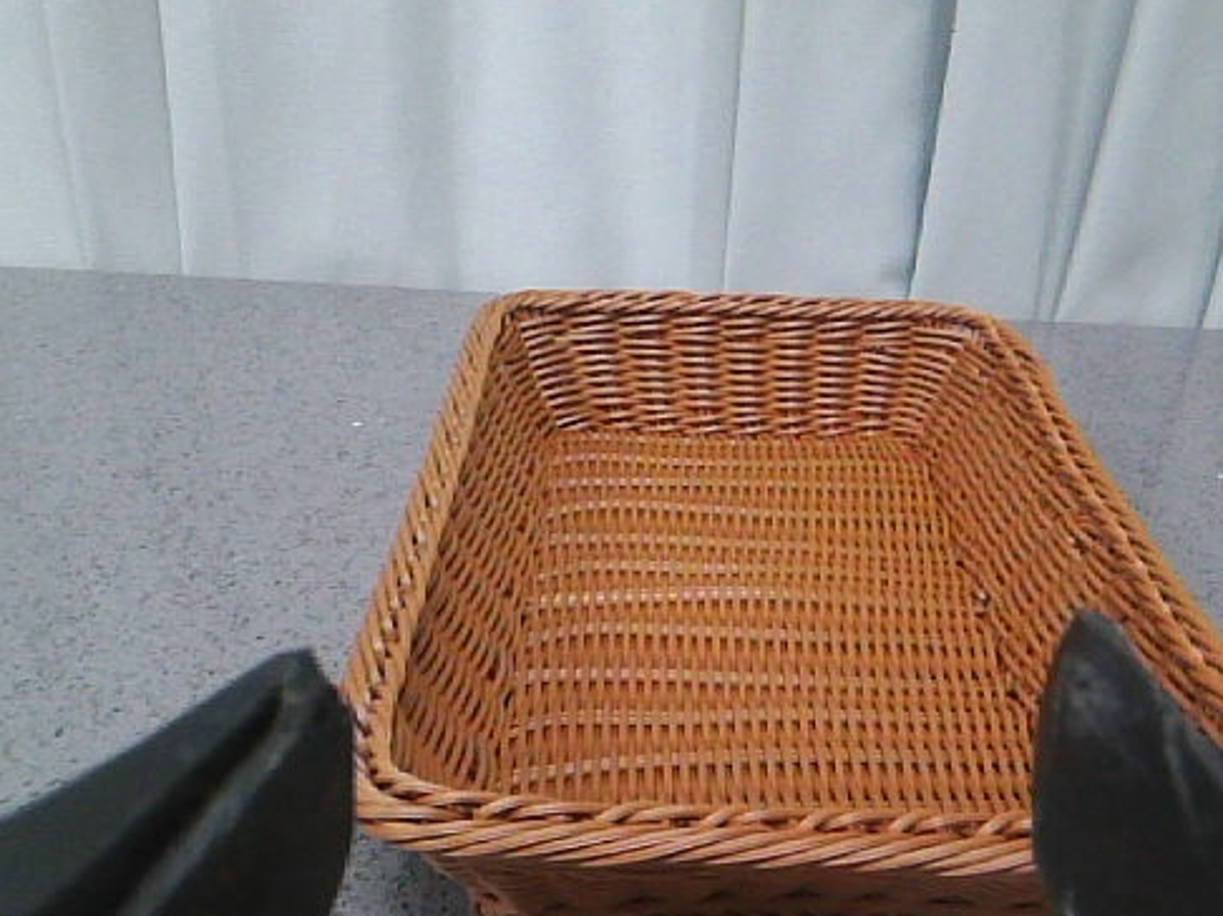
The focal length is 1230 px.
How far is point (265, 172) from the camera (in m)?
0.695
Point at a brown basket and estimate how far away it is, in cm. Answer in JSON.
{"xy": [746, 562], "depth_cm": 48.2}
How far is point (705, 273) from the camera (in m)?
0.743
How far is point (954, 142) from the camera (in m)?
0.700
